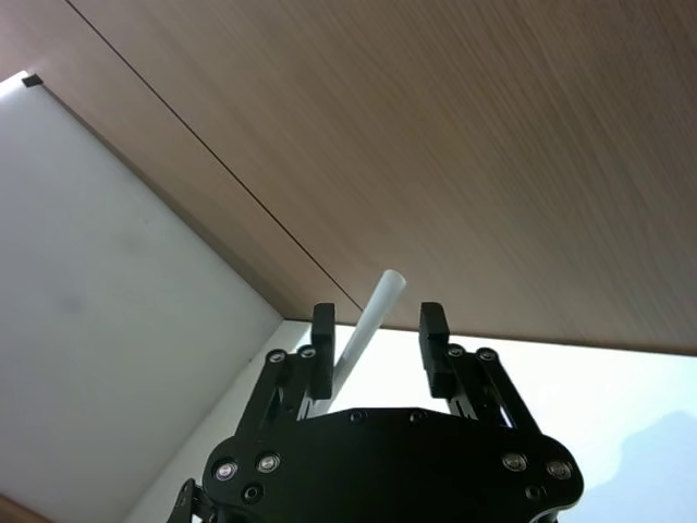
Query: Range to the surface at x=81, y=207? I need it in inches. A rough figure will do. Just the number.
Result: 33
Query: Next: the surface at x=430, y=333 or the surface at x=218, y=147, which is closer to the camera?
Result: surface at x=430, y=333
Query: Quick one: depth of the surface at x=50, y=320? I need it in inches. A rough figure will do. Just the number.
Result: 31
Query: What's the range from the camera to the surface at x=296, y=498? I need it in inches. A rough figure will do. Just the number.
Result: 4
Query: Compute the norm of the vector from the surface at x=50, y=320 to the surface at x=81, y=207. I need it in inches. A rough figure will do. Just the number.
Result: 9
Query: Can you tell me whether the surface at x=407, y=223 or the surface at x=413, y=290 is closer to the camera?
Result: surface at x=407, y=223
